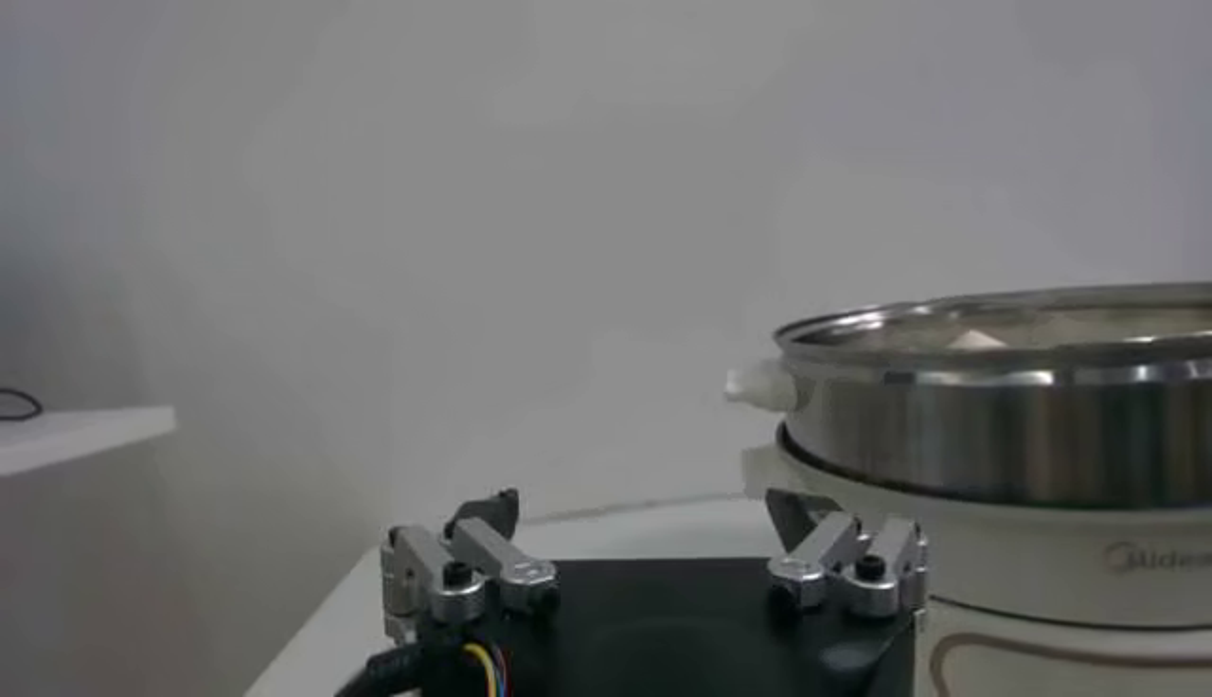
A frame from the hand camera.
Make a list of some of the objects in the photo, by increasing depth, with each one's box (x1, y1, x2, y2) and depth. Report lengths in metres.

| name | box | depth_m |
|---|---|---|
| white electric steamer pot | [727, 284, 1212, 697] | 0.260 |
| white wall shelf | [0, 407, 176, 477] | 0.405 |

